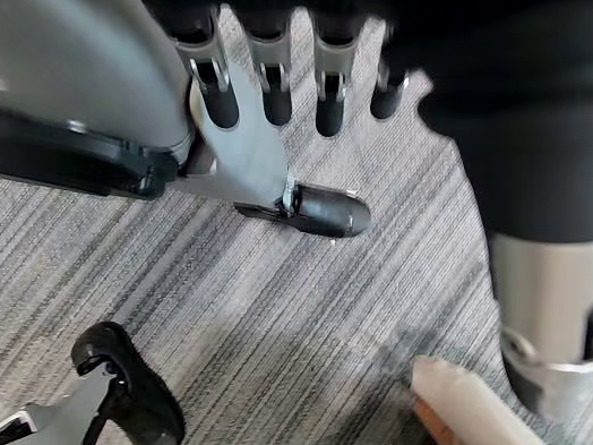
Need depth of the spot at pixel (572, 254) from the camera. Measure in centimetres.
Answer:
9.3 centimetres
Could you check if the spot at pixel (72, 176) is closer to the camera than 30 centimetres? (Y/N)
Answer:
Y
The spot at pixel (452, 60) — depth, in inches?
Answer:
2.8 inches
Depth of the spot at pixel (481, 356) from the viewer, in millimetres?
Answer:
503 millimetres
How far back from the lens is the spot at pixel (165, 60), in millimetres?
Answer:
166 millimetres
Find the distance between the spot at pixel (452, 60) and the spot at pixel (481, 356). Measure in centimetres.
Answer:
54.6 centimetres
